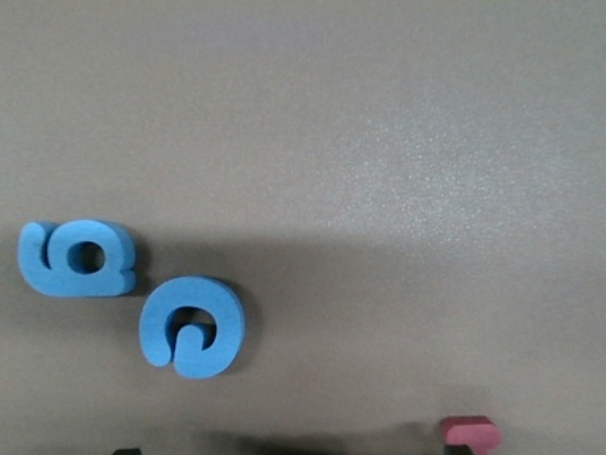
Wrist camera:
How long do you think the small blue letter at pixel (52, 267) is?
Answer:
3.4 centimeters
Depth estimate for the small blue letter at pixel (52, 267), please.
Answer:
15.4 centimeters
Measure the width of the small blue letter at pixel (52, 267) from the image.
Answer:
2.3 centimeters
